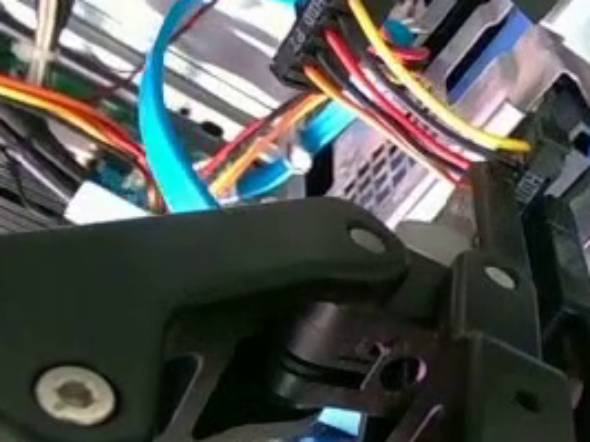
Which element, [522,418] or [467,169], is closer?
[522,418]

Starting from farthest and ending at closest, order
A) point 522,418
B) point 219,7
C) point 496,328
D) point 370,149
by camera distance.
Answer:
point 219,7
point 370,149
point 496,328
point 522,418

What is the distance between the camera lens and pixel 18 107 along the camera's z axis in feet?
0.826

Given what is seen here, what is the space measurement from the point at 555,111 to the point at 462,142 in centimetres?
2.1

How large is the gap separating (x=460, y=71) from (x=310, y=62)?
0.053 meters

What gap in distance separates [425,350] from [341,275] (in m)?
0.016

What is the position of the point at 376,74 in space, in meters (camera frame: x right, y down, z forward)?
(0.016, -0.028, 0.168)

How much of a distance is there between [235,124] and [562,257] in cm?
21.3

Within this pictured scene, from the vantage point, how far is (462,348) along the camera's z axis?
3.82 inches

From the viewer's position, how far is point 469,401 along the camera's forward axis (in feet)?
0.282

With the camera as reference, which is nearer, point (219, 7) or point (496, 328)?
point (496, 328)

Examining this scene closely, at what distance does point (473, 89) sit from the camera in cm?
19.3

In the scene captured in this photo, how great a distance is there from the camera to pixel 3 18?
316 mm

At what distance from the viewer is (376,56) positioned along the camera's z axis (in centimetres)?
16.9

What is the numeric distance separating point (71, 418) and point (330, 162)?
189 mm

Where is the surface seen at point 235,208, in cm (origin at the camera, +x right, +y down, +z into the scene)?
(-0.7, -0.1, 10.7)

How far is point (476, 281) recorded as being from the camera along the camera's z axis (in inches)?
4.65

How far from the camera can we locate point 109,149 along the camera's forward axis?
31.0 cm

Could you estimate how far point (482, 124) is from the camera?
17.8 cm

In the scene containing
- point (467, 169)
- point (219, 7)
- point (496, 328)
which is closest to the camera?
point (496, 328)

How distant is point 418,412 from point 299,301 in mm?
19

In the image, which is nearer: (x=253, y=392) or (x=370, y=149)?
(x=253, y=392)

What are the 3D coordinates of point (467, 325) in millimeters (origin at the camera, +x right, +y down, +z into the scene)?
(22, 13, 107)
